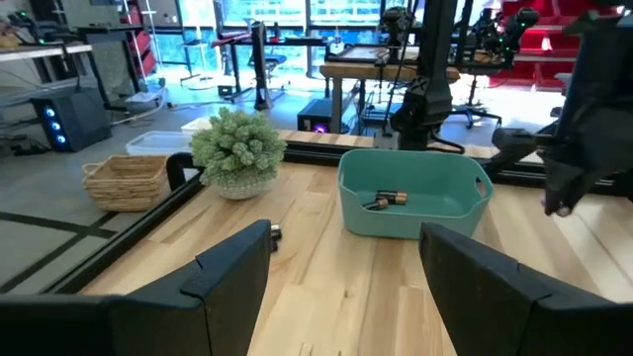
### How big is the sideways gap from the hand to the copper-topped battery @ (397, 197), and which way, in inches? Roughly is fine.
4 to the right

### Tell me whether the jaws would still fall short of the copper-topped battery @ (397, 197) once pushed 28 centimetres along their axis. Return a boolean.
True

